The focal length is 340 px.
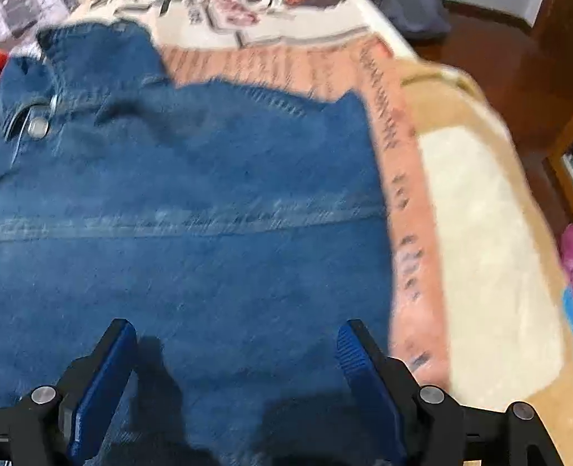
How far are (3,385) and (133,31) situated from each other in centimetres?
29.3

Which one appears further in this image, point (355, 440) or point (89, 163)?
point (89, 163)

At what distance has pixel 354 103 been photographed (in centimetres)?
23.1

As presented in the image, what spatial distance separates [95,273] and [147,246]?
0.103ft

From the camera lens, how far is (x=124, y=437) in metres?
0.110

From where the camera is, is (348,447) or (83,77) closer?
(348,447)

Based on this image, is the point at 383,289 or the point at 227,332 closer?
the point at 227,332

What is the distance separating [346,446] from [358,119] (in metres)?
0.195

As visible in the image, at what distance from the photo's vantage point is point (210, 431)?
119mm

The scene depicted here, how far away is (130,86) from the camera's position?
0.223 m

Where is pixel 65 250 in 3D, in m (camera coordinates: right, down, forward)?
(-0.120, 0.009, 0.159)

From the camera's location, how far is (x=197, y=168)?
0.202m

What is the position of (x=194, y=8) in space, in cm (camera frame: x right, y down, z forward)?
(-9.4, -26.0, 32.1)

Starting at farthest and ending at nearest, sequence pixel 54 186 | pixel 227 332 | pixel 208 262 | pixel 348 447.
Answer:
pixel 54 186 → pixel 208 262 → pixel 227 332 → pixel 348 447

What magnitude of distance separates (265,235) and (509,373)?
0.160 metres

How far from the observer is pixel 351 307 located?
16.1 cm

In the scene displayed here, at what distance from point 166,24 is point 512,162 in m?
0.363

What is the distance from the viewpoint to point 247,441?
0.388 feet

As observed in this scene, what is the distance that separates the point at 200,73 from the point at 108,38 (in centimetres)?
9.1

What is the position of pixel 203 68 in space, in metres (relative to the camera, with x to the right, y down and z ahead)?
(-0.072, -0.153, 0.282)

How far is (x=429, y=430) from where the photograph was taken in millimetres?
64

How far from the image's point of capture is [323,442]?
122 millimetres

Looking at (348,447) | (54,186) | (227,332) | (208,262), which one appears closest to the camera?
(348,447)
